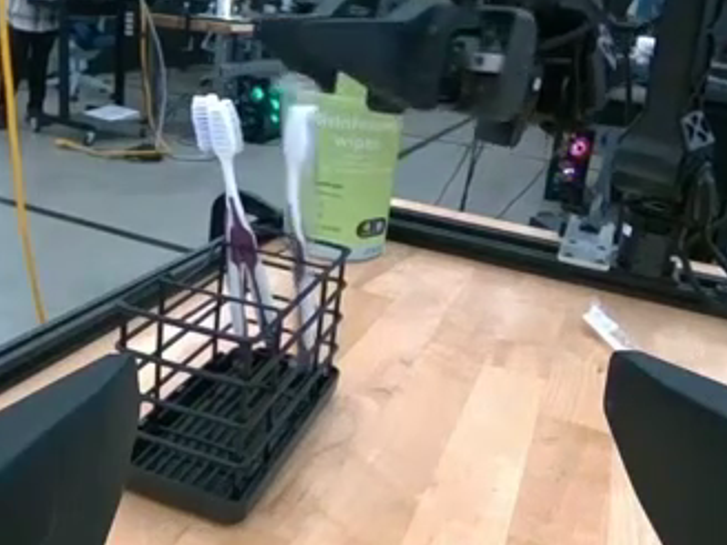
(1) From what the wrist cam shows, up or down to be dead-on the basket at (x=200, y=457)?
a: down b: up
Solution: a
(2) Should the hand be moved left or right to match up with the basket?
a: right b: left
Solution: b
(3) Tell me the distance from the viewpoint to the basket.
a: 14.6 in b: 21.4 in c: 31.2 in
Solution: a
